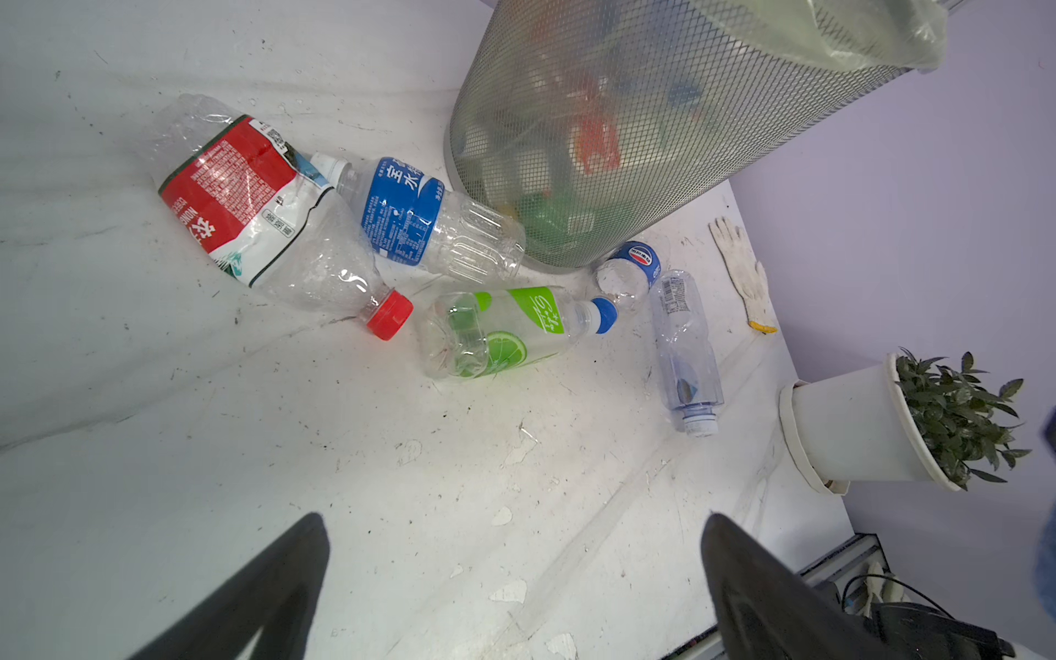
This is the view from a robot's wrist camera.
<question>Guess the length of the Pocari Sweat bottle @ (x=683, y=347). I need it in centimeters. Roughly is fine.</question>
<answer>Estimated 18 cm.</answer>
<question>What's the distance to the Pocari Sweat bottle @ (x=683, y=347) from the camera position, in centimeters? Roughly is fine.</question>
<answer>42 cm.</answer>
